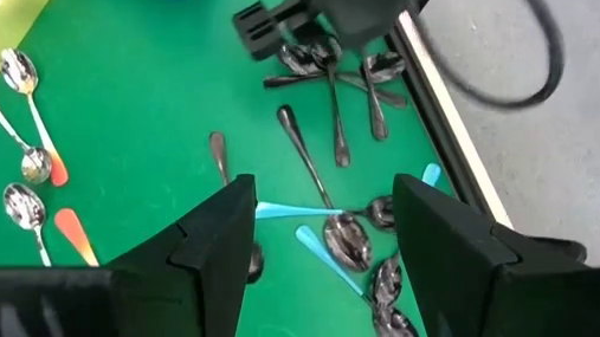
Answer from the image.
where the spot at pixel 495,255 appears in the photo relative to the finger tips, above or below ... below
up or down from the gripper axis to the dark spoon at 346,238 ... down
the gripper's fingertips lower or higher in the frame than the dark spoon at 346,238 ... higher
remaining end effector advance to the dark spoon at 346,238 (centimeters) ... 25.8
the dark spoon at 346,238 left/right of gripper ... right
